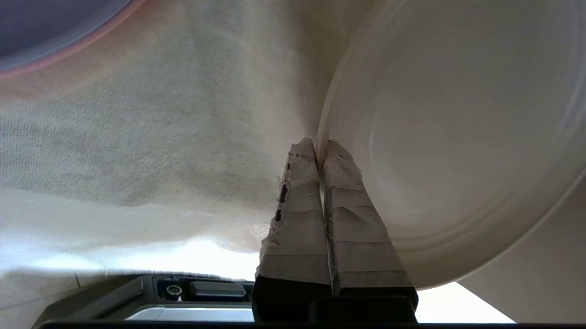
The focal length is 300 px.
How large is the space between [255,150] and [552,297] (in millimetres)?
247

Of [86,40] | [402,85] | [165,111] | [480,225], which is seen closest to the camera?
[86,40]

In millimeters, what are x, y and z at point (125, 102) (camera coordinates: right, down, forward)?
(-74, -29, 130)

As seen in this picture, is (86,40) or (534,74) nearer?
(86,40)

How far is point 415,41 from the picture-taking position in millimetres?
155

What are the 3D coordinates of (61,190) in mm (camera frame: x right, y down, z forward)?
(-113, 11, 143)

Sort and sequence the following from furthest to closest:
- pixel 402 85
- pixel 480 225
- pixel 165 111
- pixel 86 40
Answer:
pixel 480 225 > pixel 402 85 > pixel 165 111 > pixel 86 40

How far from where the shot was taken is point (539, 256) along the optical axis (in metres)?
0.233

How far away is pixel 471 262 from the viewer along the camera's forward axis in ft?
0.620

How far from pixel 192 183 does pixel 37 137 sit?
2.78 inches

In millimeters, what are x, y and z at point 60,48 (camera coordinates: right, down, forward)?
(-85, -44, 107)

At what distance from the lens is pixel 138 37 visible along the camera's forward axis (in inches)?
4.73

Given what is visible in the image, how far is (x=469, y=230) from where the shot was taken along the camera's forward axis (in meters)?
0.198

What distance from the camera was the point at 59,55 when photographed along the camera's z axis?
108 mm

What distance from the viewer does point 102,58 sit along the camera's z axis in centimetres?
11.7

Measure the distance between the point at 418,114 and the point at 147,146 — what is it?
5.87 inches

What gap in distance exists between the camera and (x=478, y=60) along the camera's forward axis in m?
0.172

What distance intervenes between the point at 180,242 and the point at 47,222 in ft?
0.245

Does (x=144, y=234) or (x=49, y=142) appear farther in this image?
(x=144, y=234)

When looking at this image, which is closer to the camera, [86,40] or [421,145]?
[86,40]

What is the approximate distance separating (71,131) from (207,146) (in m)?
0.059

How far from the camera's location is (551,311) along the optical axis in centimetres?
22.0

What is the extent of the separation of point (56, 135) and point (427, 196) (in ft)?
0.662
